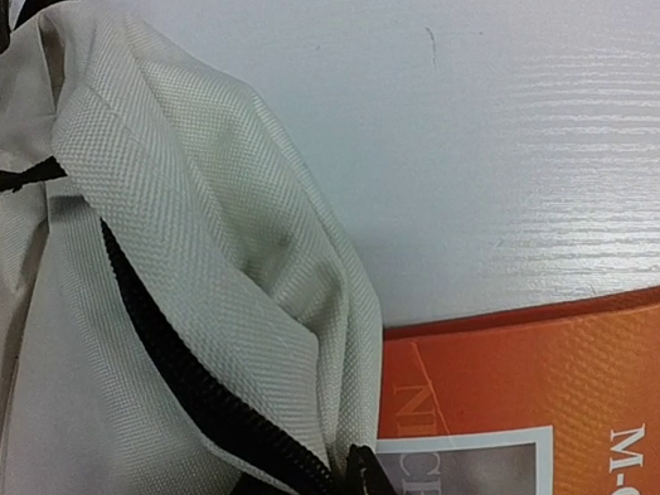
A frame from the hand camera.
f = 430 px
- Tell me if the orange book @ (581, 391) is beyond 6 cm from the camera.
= Yes.
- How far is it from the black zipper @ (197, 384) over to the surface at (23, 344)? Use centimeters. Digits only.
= 12.8
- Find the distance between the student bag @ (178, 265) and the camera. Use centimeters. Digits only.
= 8.9
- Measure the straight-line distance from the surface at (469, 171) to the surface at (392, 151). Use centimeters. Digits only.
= 2.8
